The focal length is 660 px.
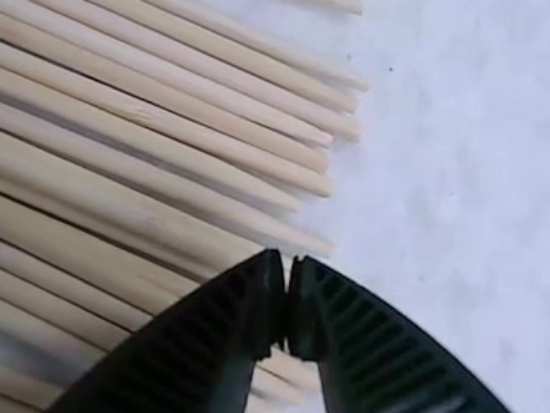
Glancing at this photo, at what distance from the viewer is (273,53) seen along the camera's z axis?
196 mm

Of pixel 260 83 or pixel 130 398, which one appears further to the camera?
pixel 260 83

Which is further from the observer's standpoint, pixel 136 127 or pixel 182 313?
pixel 136 127

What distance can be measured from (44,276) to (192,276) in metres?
0.036

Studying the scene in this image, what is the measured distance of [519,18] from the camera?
216mm

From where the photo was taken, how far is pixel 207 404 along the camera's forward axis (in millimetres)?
94

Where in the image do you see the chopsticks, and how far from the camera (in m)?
[68,87], 0.183 m

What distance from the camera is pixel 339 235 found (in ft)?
0.627

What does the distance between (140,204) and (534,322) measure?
0.121 meters

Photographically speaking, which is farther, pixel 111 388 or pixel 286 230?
pixel 286 230

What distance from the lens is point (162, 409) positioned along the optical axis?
9.3cm

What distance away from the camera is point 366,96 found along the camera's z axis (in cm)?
20.0

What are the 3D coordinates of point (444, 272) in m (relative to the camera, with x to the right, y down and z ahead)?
(0.050, 0.020, 0.195)

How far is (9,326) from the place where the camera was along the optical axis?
0.172 meters

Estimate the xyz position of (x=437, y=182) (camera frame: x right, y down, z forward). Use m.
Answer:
(0.049, -0.007, 0.199)

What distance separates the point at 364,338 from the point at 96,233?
0.095 m

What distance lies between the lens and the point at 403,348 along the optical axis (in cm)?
10.4

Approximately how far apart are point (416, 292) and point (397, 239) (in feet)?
0.054
